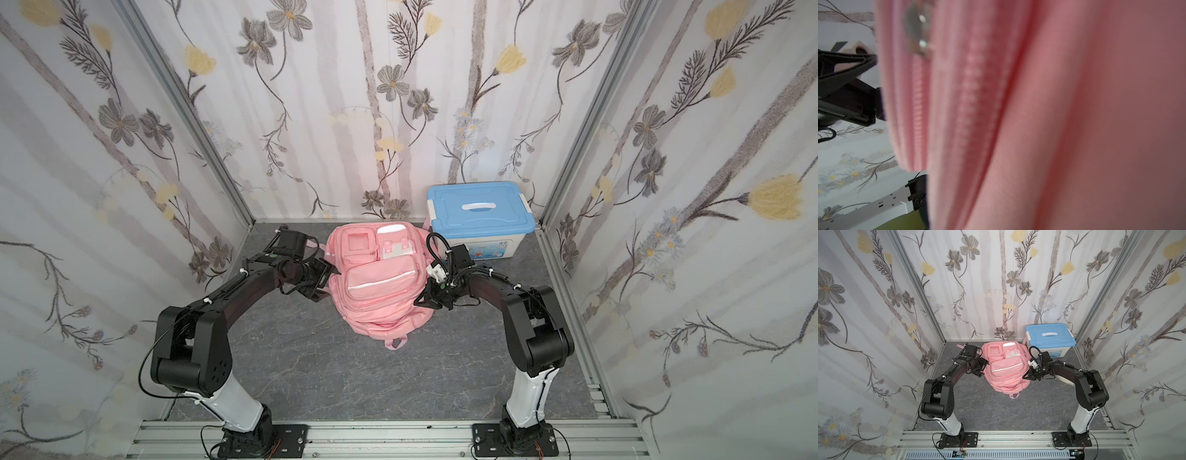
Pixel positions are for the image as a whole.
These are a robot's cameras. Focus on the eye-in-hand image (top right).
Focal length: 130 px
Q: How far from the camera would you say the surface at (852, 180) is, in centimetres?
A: 65.8 cm.
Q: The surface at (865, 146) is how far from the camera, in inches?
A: 24.7 in.
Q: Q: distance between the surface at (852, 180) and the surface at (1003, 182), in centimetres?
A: 101.1 cm.
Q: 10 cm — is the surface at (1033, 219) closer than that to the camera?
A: Yes.
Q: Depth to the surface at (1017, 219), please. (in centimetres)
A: 6.1 cm.
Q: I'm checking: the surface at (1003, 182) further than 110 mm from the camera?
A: No.
